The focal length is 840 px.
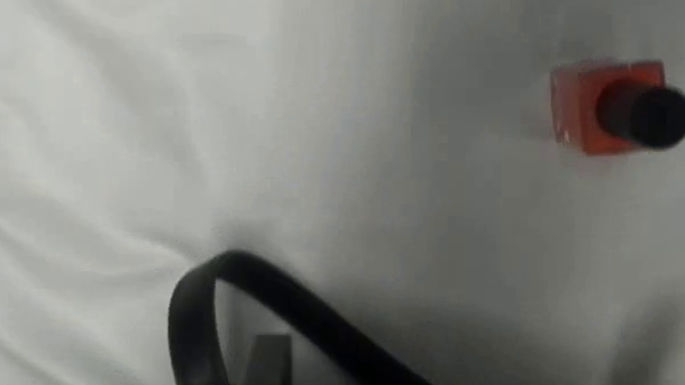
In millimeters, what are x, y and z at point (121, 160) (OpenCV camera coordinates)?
(-82, -12, 316)

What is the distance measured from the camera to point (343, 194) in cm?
31.6

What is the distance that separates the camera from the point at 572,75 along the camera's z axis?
0.288 meters

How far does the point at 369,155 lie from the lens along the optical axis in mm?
313

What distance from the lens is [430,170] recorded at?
0.313m

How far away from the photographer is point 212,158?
31.5cm

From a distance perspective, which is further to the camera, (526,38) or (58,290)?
(58,290)

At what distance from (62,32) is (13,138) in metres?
0.044

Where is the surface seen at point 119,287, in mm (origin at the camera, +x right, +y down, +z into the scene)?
(-86, 37, 324)

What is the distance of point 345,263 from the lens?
1.049 ft

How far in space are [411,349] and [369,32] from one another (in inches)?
4.78

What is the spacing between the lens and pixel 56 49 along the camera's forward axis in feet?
1.018

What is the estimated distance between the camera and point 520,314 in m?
0.321

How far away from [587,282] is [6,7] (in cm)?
23.7

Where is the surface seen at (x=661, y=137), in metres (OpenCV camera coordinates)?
(0.090, -0.015, 0.235)

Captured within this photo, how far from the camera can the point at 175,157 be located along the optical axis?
315mm

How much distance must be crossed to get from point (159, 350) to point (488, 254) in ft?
0.438

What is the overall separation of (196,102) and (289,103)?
0.111 ft

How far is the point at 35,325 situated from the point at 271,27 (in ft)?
0.479
